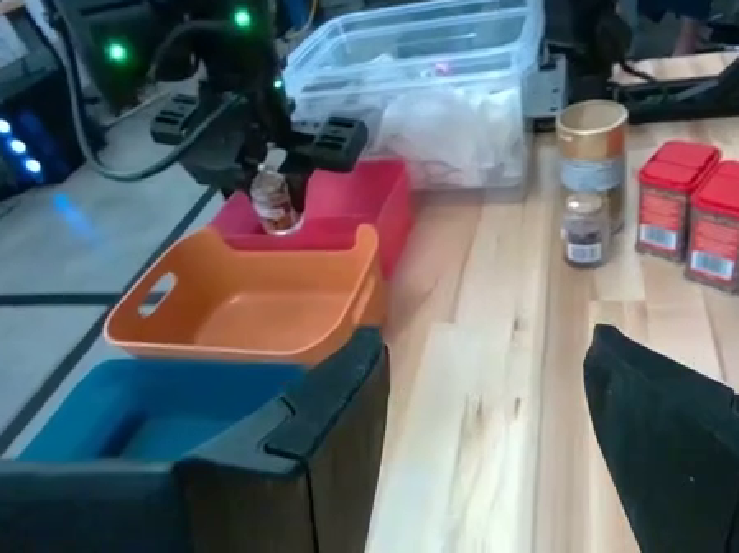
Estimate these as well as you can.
From the fingertips, the distance to the orange tray at 257,305 comes to 448 millimetres.
